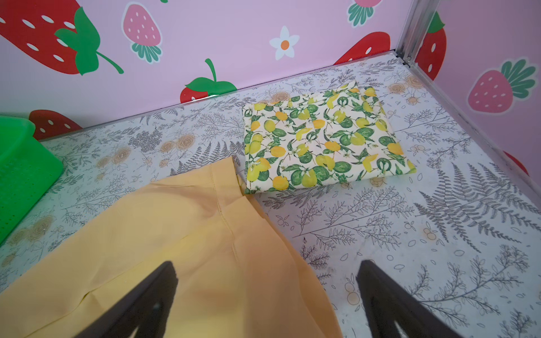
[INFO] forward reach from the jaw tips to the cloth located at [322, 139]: 23 centimetres.
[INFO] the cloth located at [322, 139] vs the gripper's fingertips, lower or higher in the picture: Higher.
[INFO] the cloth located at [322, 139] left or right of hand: Right.
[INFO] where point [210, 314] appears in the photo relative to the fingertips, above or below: Below.
